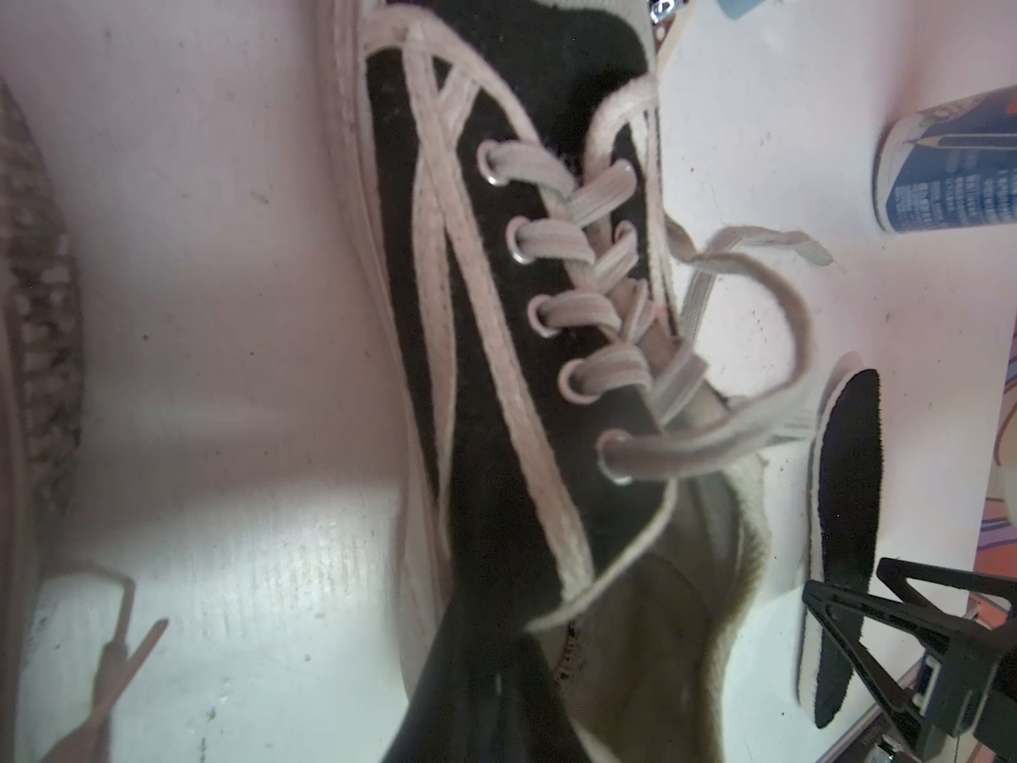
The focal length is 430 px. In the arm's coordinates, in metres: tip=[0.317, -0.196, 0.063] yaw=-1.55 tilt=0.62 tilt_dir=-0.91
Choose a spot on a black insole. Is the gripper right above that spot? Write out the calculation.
Black insole: at (846, 496)
Going straight down, the gripper lands at: (404, 528)
Gap right in the image ≈ 0.303 m
Gap up in the image ≈ -0.047 m, after correcting for the viewing angle (in raw pixels, the point is above the landing spot)
Image right, in the arm's axes = (cos(yaw), sin(yaw)) = (cos(-1.55), sin(-1.55)) = (0.021, -1.000)
Image up, in the arm's axes = (-sin(yaw), cos(yaw)) = (1.000, 0.021)
Move = gap right * image right + gap up * image up = 0.303 * (0.021, -1.000) + (-0.047) * (1.000, 0.021) = (-0.041, -0.304) m
Target = tip + move = (0.317, -0.196) + (-0.041, -0.304) = (0.276, -0.500) m
Length of the move = sqrt((-0.041)^2 + (-0.304)^2) = 0.307 m
Lined up (within 0.02 m)? 0.307 >= 0.02, so no
